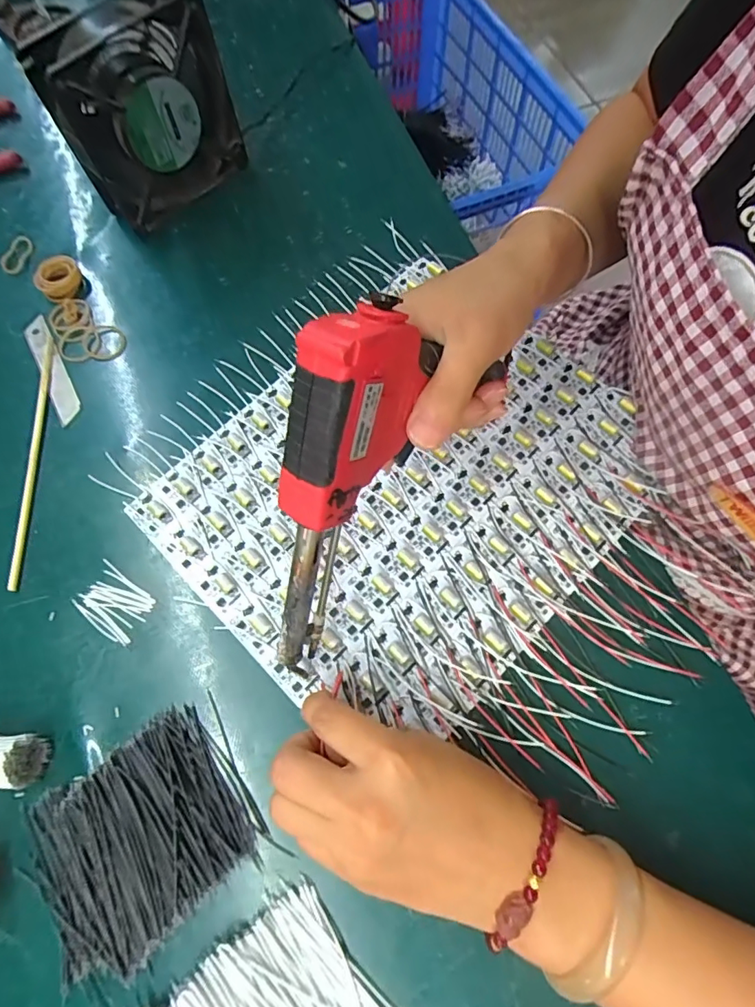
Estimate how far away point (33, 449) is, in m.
0.347
